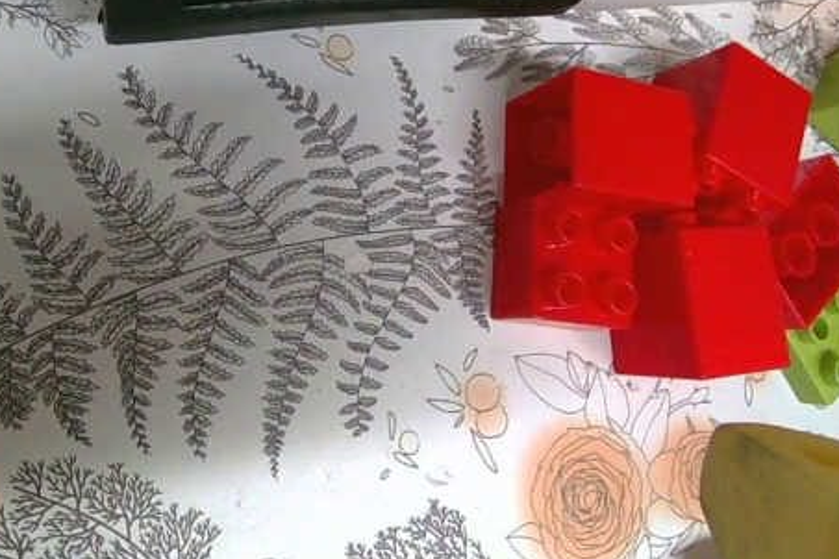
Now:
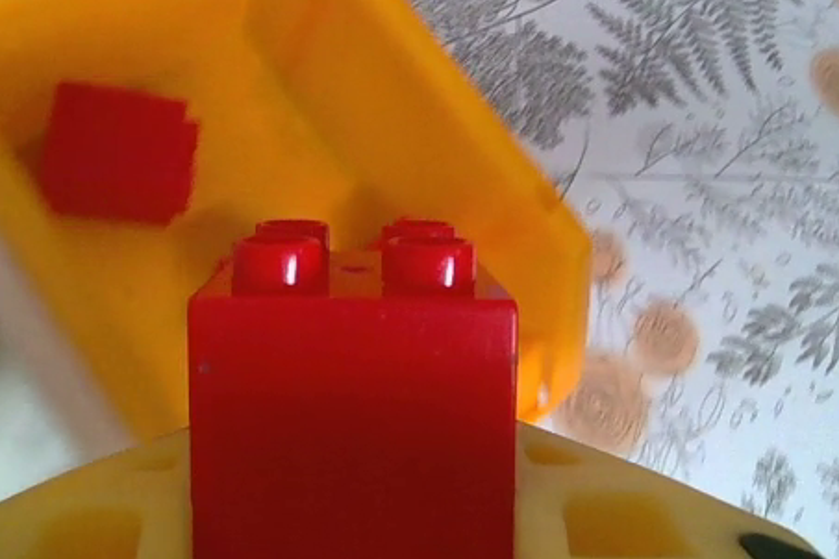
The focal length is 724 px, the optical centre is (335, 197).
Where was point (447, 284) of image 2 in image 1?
moved
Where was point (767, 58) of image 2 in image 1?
out of view
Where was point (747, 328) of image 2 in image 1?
out of view
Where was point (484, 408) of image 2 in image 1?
moved
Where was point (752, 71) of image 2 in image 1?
out of view
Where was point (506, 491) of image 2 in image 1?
on the gripper
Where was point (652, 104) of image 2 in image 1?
out of view
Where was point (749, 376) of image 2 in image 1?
out of view
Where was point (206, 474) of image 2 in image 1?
on the gripper
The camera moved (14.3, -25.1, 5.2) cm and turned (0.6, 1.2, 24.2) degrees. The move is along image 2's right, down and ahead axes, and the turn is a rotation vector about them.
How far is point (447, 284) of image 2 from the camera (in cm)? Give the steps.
Match in image 1: it moved, so can't triangulate
Depth ≈ 6.9 cm
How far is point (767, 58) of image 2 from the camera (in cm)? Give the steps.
Match in image 1: out of view, so can't triangulate
Depth ≈ 34.0 cm
